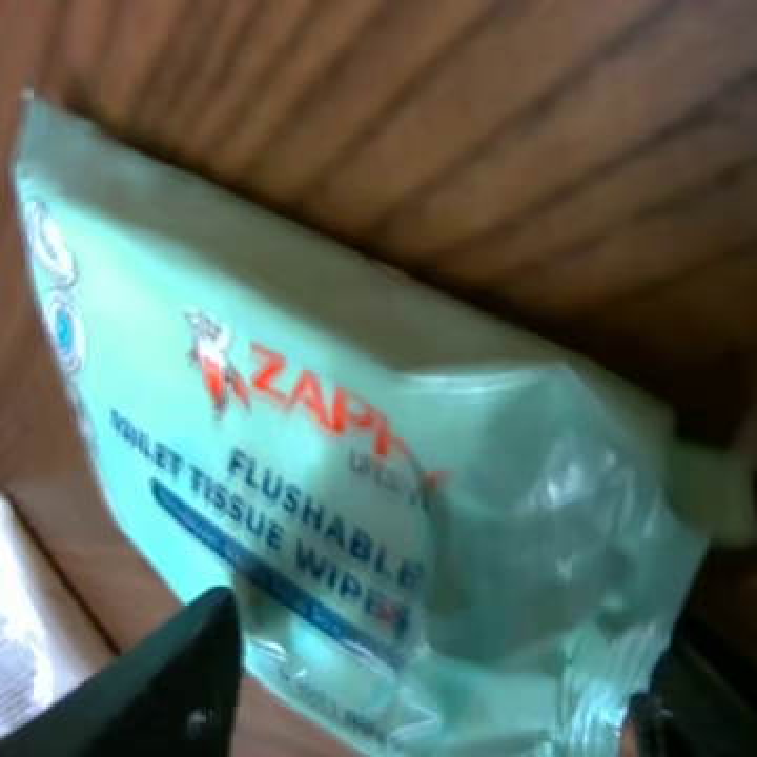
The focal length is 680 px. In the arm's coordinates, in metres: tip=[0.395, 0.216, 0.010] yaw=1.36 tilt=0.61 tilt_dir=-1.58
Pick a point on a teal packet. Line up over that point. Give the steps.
Teal packet: at (375, 463)
Where the gripper would land: (429, 625)
Gap right in the picture ≈ -0.005 m
Gap up in the picture ≈ 0.029 m
Picture right, in the arm's axes = (cos(yaw), sin(yaw)) = (cos(1.36), sin(1.36)) = (0.209, 0.978)
Picture up, in the arm's axes = (-sin(yaw), cos(yaw)) = (-0.978, 0.209)
Move = gap right × picture right + gap up × picture up = -0.005 × (0.209, 0.978) + 0.029 × (-0.978, 0.209) = (-0.029, 0.001) m
Target = tip + move = (0.395, 0.216) + (-0.029, 0.001) = (0.366, 0.217) m
Length of the move = √((-0.029)² + 0.001²) = 0.029 m
Lined up already (within 0.02 m)? 0.029 ≥ 0.02, so no
